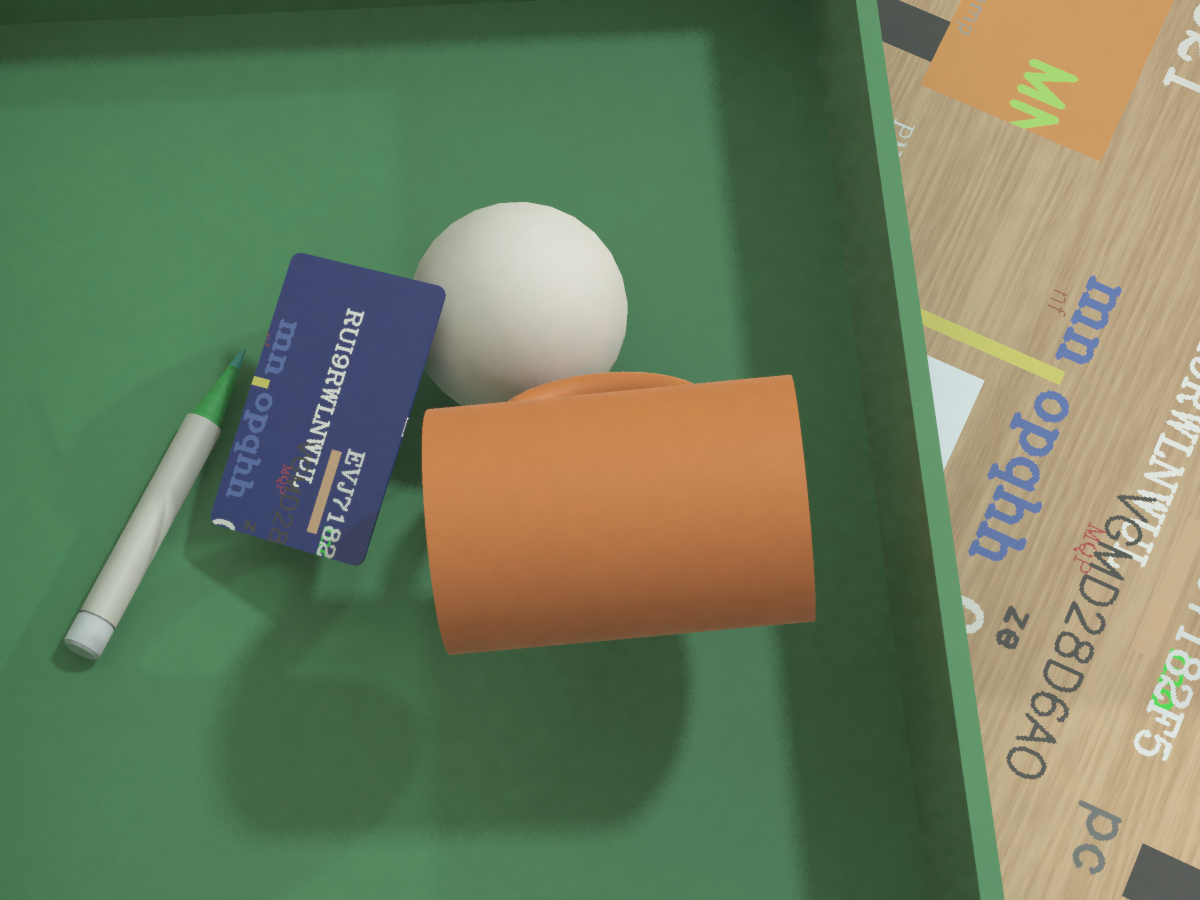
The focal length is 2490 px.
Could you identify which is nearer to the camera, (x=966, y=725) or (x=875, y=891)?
(x=966, y=725)

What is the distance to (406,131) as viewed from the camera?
0.819 m

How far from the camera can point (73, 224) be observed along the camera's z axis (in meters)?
0.801

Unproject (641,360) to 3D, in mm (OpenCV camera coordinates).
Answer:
(13, -28, 791)

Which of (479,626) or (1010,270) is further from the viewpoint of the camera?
(1010,270)

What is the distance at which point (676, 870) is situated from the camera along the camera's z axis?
729mm

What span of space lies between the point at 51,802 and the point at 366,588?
0.112 m

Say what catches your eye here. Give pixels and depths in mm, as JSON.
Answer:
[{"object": "mug", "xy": [617, 511], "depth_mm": 648}, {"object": "ball", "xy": [521, 302], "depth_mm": 726}]

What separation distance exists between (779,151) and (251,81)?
0.577 feet

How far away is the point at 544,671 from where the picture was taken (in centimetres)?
75.1

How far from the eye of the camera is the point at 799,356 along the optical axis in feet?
2.606

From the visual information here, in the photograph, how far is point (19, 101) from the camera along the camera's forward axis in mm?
817

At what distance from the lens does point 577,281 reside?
733 millimetres

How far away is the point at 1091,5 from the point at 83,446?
0.370 m

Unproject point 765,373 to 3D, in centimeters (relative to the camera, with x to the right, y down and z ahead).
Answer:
(5.3, -2.4, 79.2)

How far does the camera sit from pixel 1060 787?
74.7 cm

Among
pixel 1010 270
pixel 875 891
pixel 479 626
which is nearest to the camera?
pixel 479 626

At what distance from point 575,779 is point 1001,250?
22.7 cm
